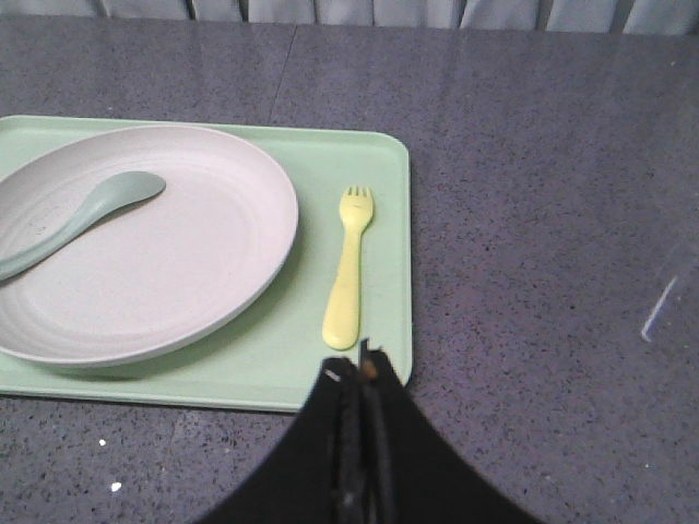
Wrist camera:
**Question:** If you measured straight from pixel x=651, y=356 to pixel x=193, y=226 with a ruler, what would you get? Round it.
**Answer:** Roughly 32 centimetres in a straight line.

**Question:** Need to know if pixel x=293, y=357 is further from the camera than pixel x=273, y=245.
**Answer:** No.

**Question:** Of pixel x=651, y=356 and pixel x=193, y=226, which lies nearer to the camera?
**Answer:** It looks like pixel x=651, y=356 is nearer.

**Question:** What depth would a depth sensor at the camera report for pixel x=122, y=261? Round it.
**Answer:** Roughly 37 centimetres from the viewpoint.

